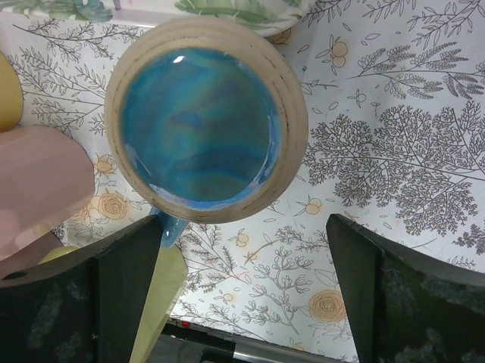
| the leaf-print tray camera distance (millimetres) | 196 |
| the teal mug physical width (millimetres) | 80 |
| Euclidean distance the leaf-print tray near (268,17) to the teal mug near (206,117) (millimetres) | 123 |
